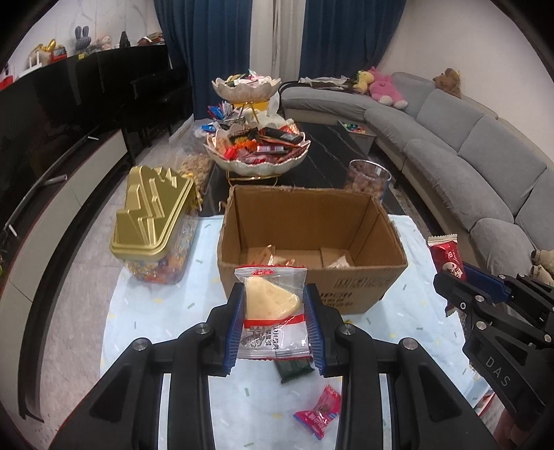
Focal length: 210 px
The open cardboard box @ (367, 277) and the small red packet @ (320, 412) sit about 7.8 inches from each other.
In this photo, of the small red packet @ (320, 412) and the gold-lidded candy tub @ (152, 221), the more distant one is the gold-lidded candy tub.
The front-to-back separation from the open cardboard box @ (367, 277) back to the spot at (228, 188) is 13.1 inches.
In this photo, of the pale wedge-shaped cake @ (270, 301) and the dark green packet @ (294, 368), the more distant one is the dark green packet.
